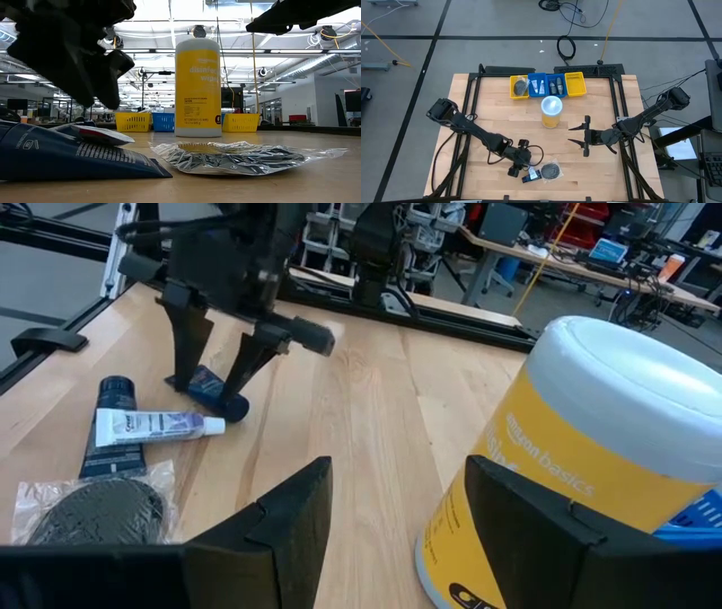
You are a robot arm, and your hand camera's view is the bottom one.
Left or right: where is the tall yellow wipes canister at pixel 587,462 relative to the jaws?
Right, no doubt.
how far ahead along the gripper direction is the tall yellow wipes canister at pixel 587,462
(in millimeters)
Close to 54 mm.
